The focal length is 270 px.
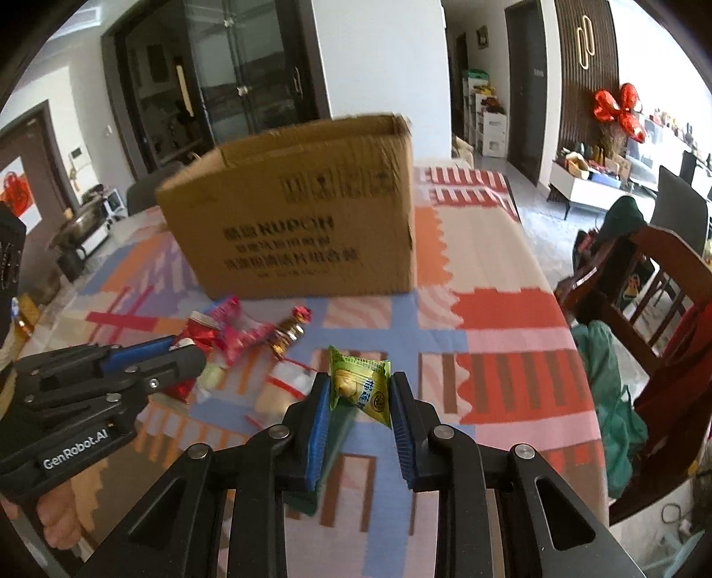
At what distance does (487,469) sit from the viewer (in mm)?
61

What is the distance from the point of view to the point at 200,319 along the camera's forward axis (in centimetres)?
14.5

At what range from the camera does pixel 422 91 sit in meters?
0.985

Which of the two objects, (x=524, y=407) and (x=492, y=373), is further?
(x=492, y=373)

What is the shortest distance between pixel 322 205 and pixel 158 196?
0.523 ft

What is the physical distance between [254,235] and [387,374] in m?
0.171

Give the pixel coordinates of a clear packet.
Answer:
[285, 387]

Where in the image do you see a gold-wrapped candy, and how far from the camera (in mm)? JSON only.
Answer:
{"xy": [289, 333], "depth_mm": 230}

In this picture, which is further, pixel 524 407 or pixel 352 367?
pixel 524 407

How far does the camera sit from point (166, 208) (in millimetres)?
196

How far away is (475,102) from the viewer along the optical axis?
262.3cm

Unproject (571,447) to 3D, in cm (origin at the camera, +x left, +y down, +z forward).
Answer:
(-15.4, 10.3, 13.5)

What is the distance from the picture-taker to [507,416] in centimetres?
16.6

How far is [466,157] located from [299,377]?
4.745 feet

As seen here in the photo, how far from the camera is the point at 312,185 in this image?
182 millimetres

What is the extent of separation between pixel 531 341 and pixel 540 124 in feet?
9.523

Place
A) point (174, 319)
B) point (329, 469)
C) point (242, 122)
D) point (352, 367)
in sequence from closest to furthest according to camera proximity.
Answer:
point (352, 367) → point (329, 469) → point (174, 319) → point (242, 122)

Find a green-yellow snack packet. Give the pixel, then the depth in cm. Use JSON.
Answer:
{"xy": [362, 387], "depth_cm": 11.1}

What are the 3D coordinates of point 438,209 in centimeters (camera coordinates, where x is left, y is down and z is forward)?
(-11.6, -14.5, 38.1)

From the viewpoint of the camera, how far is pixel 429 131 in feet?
3.726
